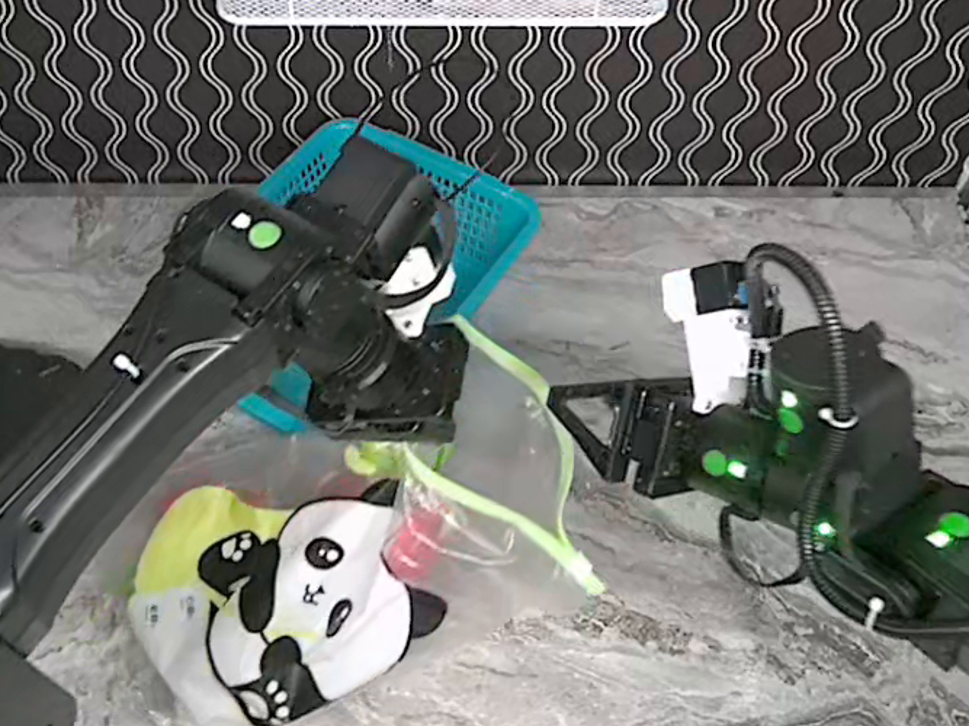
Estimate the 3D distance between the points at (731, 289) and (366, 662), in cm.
36.6
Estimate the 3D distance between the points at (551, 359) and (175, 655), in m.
0.473
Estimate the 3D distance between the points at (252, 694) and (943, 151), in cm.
96.5
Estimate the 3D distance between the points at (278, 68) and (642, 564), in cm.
62.4
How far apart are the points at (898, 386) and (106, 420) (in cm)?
38.7
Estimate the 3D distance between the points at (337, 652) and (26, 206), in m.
0.691
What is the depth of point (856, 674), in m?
0.890
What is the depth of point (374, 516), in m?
0.762
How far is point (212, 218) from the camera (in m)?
0.539
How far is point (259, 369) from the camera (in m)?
0.521
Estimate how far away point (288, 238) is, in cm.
53.0
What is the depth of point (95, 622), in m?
0.918
